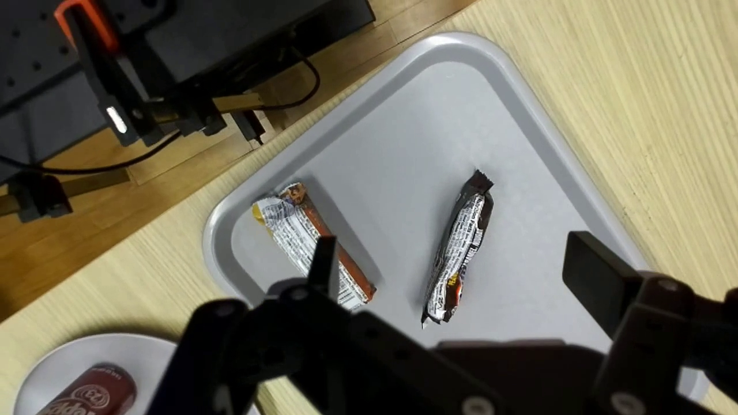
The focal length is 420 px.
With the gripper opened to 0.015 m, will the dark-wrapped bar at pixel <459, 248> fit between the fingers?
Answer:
no
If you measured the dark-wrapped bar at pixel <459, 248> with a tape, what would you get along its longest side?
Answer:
0.130 m
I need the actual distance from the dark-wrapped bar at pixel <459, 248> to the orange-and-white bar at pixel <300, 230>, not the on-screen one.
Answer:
0.130 m
